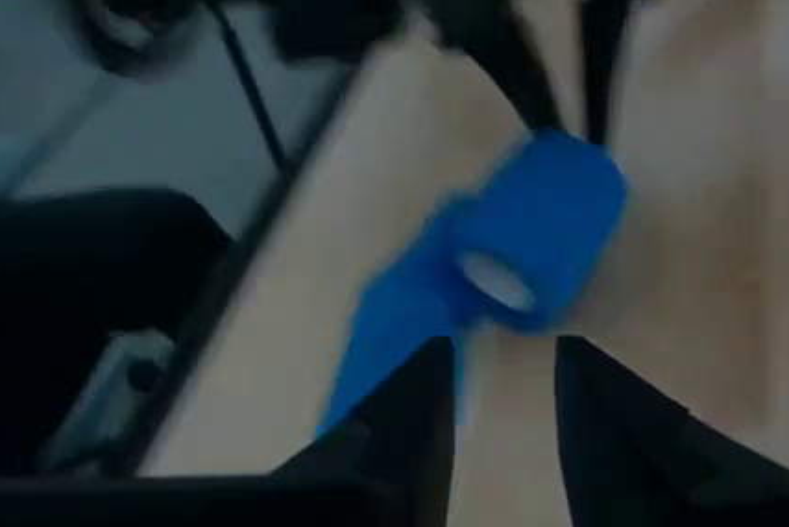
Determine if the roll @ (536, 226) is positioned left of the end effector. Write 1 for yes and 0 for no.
0

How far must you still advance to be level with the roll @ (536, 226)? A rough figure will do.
3 in

